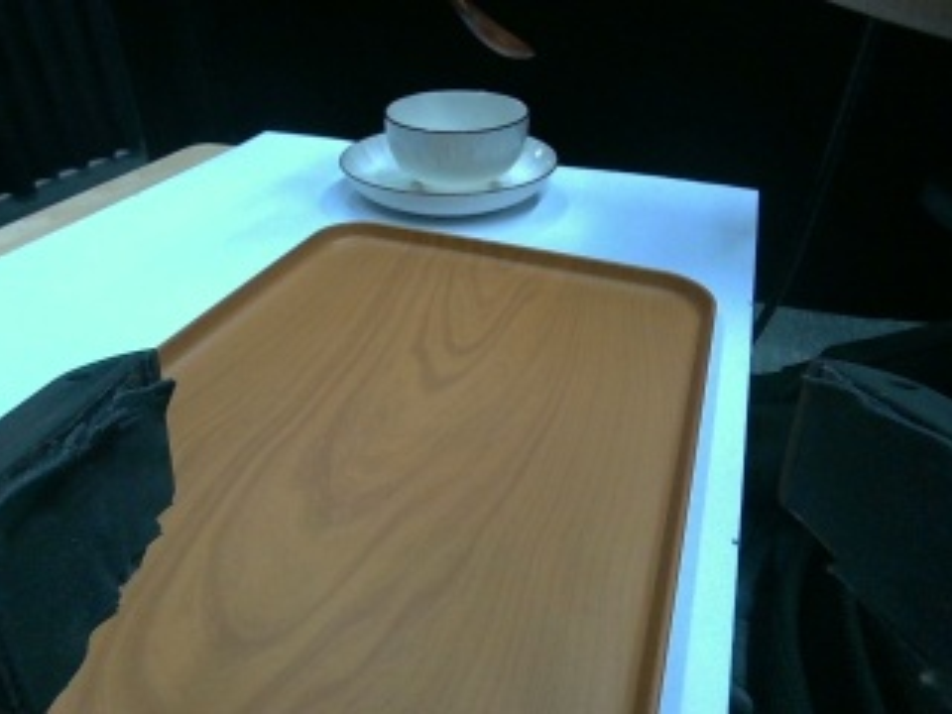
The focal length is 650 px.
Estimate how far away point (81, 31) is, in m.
2.275
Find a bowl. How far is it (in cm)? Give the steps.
Position in the image: (453, 156)
Opposite edges: (388, 138), (525, 138)
Apparent size = 525 - 388 = 137 px
Physical size: about 10.8 cm
Distance = focal length * physical size / apparent size = 650 * 10.8 / 137 = 51.2 cm
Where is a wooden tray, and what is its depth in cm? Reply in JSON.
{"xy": [415, 557], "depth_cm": 24.2}
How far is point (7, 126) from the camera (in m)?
2.195
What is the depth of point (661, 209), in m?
0.515
